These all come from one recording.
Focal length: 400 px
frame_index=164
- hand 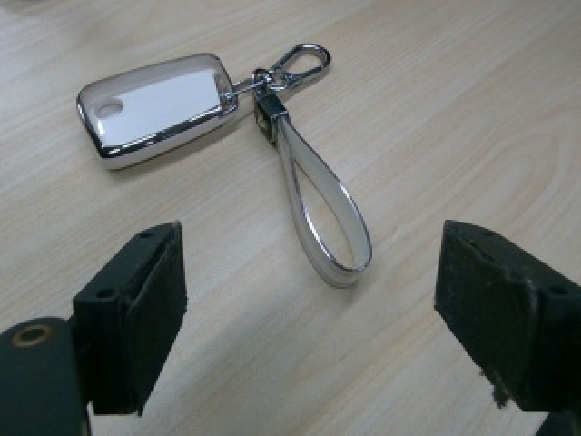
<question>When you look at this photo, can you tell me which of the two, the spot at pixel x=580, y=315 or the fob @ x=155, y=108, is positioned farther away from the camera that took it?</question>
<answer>fob @ x=155, y=108</answer>
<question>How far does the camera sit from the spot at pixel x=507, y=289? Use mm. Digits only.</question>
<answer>73</answer>
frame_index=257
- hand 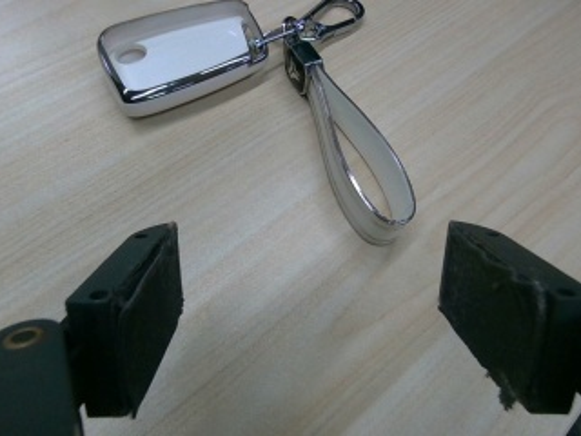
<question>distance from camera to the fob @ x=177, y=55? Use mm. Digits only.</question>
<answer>154</answer>
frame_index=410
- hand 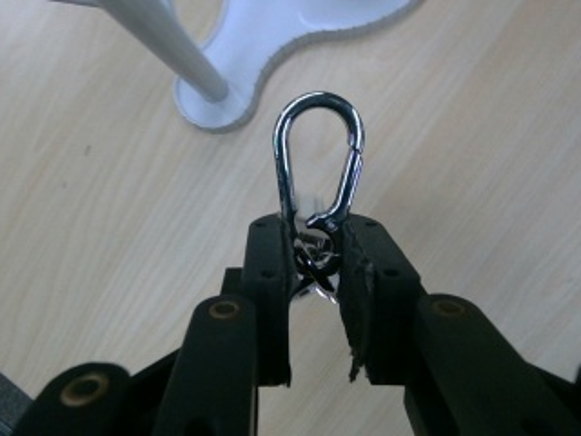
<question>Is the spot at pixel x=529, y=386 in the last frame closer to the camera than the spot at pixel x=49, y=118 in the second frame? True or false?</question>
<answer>True</answer>
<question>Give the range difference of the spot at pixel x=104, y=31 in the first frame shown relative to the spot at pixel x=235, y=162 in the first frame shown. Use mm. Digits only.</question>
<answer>32</answer>
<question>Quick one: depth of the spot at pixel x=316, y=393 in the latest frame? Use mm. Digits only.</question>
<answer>281</answer>
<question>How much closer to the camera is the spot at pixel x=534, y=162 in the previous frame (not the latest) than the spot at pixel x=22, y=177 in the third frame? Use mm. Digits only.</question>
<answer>141</answer>
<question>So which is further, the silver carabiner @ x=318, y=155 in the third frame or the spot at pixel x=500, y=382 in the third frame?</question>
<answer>silver carabiner @ x=318, y=155 in the third frame</answer>
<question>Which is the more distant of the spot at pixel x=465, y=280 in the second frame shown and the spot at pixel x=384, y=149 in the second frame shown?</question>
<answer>spot at pixel x=384, y=149 in the second frame shown</answer>
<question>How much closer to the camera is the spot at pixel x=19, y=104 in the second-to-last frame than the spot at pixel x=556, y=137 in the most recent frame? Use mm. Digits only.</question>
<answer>112</answer>
